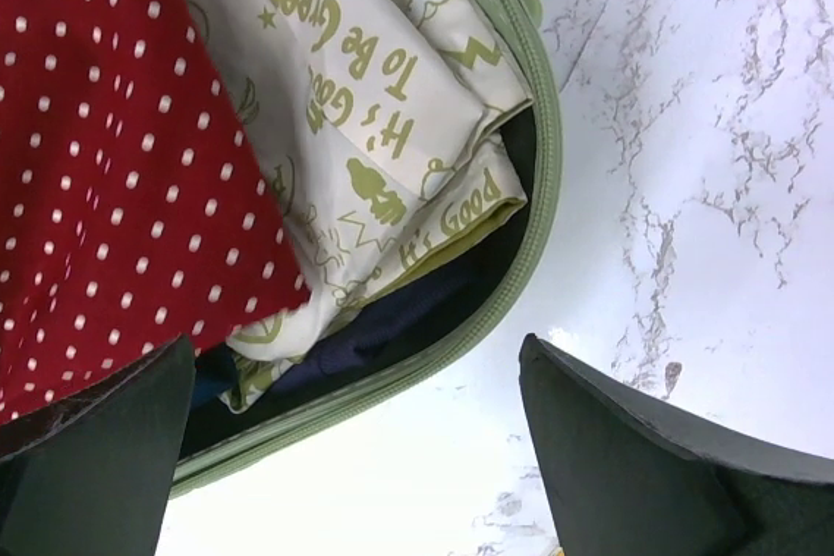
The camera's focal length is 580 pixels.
Q1. If the image is split into two equal columns numbered 0 and 1 from the right, which holds the polka-dot cloth at (90, 219), column 0 or column 1? Return JSON.
A1. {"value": "column 1"}

Q2. To drag the polka-dot cloth at (90, 219) toward the centre of the photo, which way should it be pulled, right or left? Return JSON.
A2. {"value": "right"}

